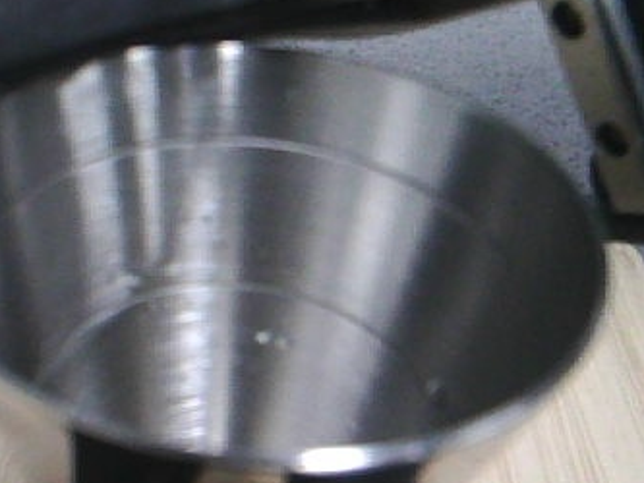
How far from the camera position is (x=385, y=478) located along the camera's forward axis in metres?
0.054

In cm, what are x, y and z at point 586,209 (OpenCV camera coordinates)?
(1.8, -0.2, 6.7)

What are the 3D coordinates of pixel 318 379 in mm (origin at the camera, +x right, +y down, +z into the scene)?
(0, 14, 99)

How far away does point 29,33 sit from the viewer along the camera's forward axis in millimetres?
69

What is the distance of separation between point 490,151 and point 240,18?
0.022 metres

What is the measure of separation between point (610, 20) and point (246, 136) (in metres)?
0.045

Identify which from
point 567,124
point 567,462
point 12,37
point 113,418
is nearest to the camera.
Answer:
point 12,37

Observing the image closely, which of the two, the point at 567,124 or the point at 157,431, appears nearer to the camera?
the point at 157,431

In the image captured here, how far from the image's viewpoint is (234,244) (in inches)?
3.59

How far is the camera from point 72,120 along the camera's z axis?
78 mm

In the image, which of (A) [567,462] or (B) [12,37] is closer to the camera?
(B) [12,37]

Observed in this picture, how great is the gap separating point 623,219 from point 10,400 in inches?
3.40

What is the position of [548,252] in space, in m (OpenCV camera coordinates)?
(0.016, 0.001, 0.071)

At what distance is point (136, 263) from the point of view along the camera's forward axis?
0.089 meters

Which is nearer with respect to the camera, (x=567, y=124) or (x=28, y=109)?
(x=28, y=109)

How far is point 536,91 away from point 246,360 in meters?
0.357

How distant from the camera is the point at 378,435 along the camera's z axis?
97mm

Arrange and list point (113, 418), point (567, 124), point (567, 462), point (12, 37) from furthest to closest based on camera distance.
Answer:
point (567, 124), point (567, 462), point (113, 418), point (12, 37)

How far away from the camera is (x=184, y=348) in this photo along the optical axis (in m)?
0.097

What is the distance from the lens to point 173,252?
0.090m

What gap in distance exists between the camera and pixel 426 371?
8.9 cm

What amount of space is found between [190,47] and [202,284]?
0.025m

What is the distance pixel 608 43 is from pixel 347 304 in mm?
41
